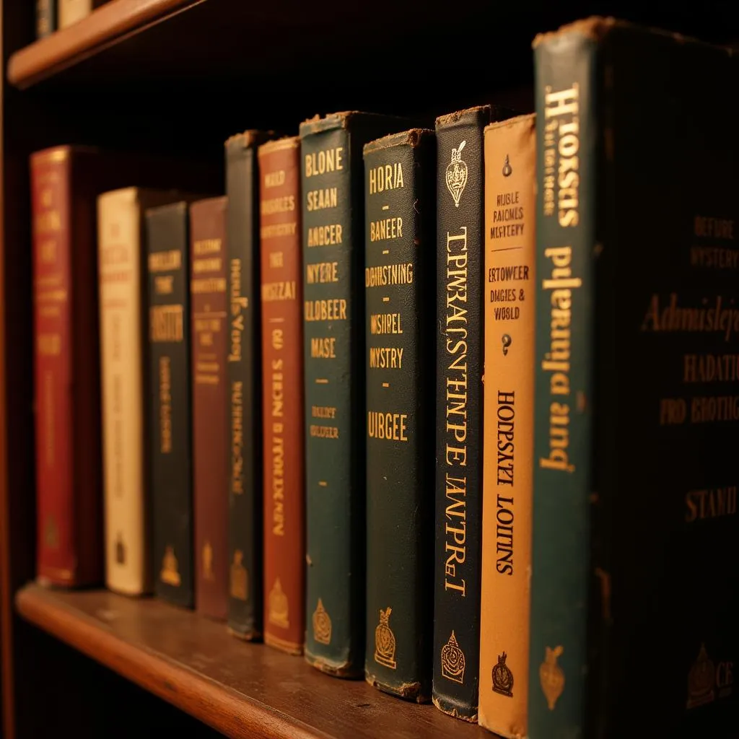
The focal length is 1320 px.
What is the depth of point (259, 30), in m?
0.548
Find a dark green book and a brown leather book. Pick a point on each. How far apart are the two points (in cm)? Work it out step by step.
Dark green book: at (400, 408), depth ≈ 47.0 cm
Brown leather book: at (281, 395), depth ≈ 52.2 cm
Gap across the image ≈ 4.6 cm
Depth gap = 52.2 − 47.0 = 5.2 cm
Straight-line distance = √(gap across the image² + depth gap²) = √(4.6² + 5.2²) = 6.9 cm
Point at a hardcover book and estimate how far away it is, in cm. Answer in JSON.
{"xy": [460, 402], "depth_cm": 45.1}
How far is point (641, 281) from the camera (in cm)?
40.0
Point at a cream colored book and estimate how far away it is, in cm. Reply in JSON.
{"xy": [124, 386], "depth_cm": 61.5}
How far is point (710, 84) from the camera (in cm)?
41.2
